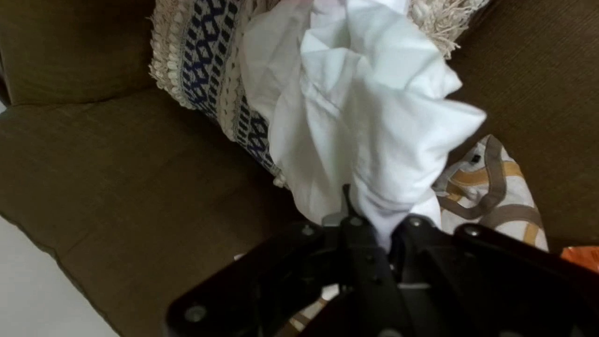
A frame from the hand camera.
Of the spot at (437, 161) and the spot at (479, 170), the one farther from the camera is the spot at (479, 170).
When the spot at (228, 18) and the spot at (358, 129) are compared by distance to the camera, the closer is the spot at (358, 129).
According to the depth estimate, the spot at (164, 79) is 66.2 cm from the camera.
